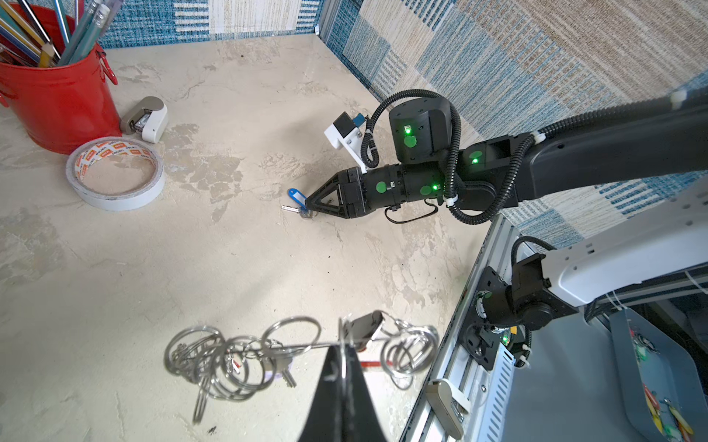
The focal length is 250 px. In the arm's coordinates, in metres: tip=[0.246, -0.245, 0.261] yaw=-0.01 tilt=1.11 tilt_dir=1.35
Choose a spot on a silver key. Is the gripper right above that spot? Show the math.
Silver key: pixel (285, 373)
Where the gripper would land: (252, 382)
Error right in the picture ≈ 0.037 m
Error up in the picture ≈ 0.008 m
Picture right, in the arm's axes = (cos(yaw), sin(yaw)) = (cos(-0.01), sin(-0.01)) = (1.000, -0.010)
Picture up, in the arm's axes = (-sin(yaw), cos(yaw)) = (0.010, 1.000)
Move = error right × picture right + error up × picture up = 0.037 × (1.000, -0.010) + 0.008 × (0.010, 1.000) = (0.037, 0.008) m
Target = tip + move = (0.246, -0.245) + (0.037, 0.008) = (0.283, -0.237) m
Distance to move = √(0.037² + 0.008²) = 0.038 m
Lined up (within 0.02 m)? 0.038 ≥ 0.02, so no
